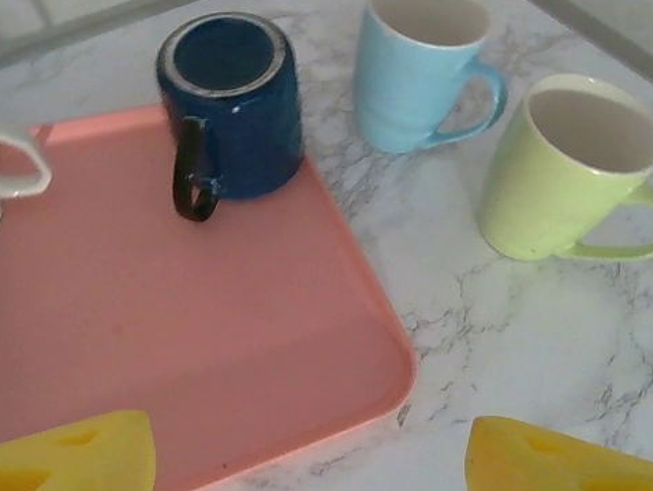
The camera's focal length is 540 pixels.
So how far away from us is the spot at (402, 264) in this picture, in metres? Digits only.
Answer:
0.363
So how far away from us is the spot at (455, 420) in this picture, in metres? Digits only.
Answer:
0.306
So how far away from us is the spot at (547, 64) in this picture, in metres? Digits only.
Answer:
0.516
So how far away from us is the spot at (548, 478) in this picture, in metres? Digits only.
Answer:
0.069
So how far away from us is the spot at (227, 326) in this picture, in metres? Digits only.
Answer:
0.316
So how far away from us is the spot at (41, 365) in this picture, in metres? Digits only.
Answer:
0.286
